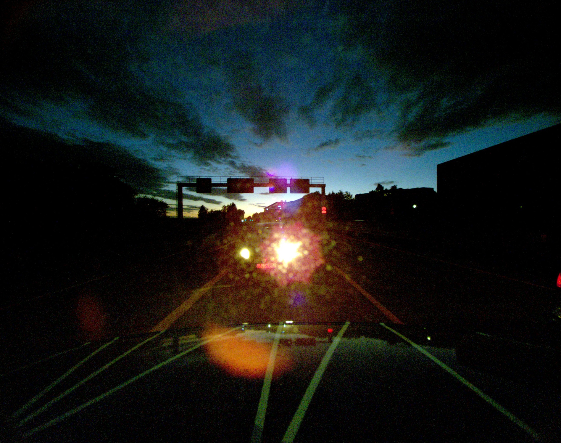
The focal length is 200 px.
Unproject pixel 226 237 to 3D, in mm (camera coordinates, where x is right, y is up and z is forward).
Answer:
(-6118, -1505, 21832)

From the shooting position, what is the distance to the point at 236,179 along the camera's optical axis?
29.3 m

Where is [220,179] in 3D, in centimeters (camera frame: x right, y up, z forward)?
(-902, 647, 2906)

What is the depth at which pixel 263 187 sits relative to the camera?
30.1 meters

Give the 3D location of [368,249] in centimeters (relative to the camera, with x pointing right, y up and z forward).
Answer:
(448, -134, 1013)

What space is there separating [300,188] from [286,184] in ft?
7.74

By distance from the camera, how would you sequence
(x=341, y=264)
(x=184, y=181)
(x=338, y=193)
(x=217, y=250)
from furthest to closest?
(x=338, y=193) → (x=184, y=181) → (x=217, y=250) → (x=341, y=264)

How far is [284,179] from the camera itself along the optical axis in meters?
30.3

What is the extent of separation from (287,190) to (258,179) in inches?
187

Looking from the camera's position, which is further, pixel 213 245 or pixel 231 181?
pixel 231 181

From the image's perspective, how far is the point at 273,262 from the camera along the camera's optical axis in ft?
16.2

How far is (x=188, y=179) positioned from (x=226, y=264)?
25.1 m

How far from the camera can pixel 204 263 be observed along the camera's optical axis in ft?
26.9

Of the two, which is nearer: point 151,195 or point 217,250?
point 217,250

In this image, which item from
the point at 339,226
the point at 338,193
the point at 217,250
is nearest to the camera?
the point at 217,250

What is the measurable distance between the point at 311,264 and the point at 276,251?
8.07 feet

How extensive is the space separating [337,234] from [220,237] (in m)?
12.4

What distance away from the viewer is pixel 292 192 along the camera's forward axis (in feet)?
99.7

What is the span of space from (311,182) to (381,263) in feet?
77.5

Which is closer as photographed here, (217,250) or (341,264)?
(341,264)

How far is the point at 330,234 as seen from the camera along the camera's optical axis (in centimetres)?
1981

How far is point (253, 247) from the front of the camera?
219 inches

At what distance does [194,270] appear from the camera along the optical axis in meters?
7.14
